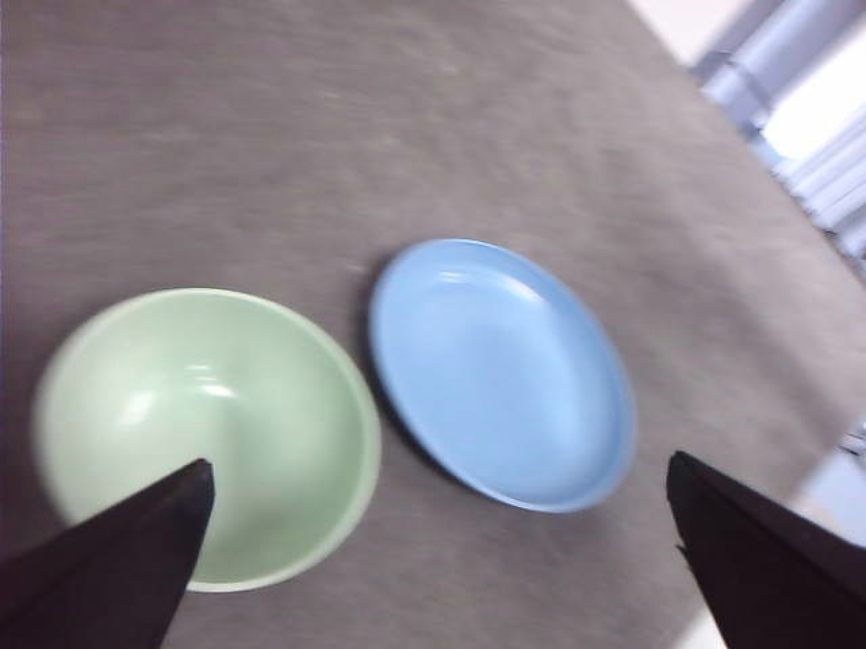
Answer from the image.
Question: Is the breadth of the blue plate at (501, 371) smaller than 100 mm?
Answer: No.

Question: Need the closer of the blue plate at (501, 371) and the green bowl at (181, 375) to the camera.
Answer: Depth-wise, of the blue plate at (501, 371) and the green bowl at (181, 375), the nearer is the green bowl.

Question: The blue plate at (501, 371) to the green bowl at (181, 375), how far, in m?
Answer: Straight-line distance, the blue plate at (501, 371) to the green bowl at (181, 375): 0.209 m.

